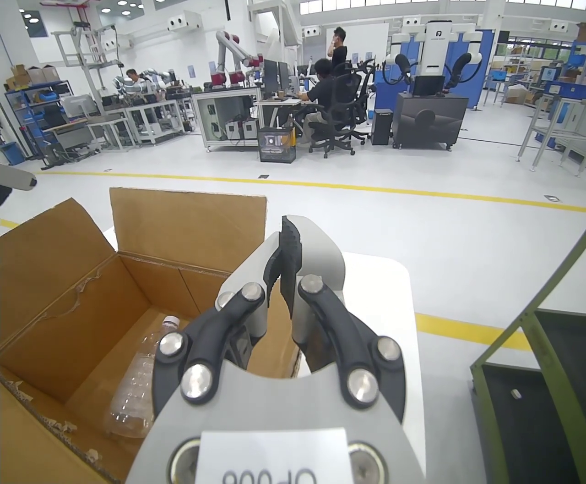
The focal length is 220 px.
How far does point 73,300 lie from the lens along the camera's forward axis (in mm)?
348

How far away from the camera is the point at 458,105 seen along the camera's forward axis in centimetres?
254.2

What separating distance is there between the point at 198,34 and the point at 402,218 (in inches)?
262.52

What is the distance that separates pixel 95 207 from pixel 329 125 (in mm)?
3007

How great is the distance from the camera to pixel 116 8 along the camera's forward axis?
4976 mm

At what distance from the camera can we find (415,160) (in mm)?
2704

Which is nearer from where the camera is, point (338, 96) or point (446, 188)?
point (446, 188)

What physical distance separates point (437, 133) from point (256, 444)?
375.5 cm

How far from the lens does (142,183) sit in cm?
283.0

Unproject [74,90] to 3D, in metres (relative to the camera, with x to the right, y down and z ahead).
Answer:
(-4.667, -3.280, 4.602)

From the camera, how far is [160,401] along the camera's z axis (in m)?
0.06

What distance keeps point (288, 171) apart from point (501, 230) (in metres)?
2.11

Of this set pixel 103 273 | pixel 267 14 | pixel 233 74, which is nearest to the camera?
pixel 103 273

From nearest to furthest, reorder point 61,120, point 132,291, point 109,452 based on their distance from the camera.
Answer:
1. point 109,452
2. point 132,291
3. point 61,120

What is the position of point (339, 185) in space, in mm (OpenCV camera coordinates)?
(593, -532, 2307)

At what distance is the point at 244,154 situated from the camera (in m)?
3.40

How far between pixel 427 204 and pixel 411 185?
390 millimetres

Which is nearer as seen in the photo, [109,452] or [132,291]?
[109,452]

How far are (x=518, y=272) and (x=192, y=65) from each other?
7279mm

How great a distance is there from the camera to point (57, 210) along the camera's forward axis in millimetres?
327

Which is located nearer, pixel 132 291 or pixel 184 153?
pixel 132 291

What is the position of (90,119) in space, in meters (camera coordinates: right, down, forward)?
(-3.795, -2.311, 4.163)

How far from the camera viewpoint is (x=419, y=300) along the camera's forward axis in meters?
1.13
